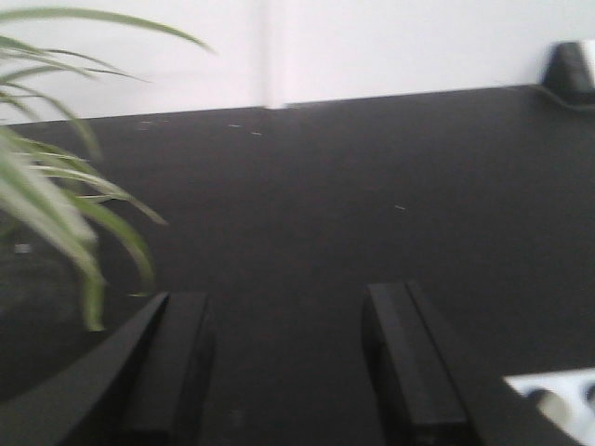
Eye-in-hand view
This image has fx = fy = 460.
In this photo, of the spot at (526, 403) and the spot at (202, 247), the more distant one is the spot at (202, 247).
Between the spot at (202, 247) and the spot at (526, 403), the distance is 0.418 metres.
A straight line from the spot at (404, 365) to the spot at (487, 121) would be 0.668 metres long.
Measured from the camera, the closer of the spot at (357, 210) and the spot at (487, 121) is the spot at (357, 210).
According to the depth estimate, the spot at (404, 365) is 0.085 metres from the camera.
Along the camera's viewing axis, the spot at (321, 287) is 0.424 metres out.
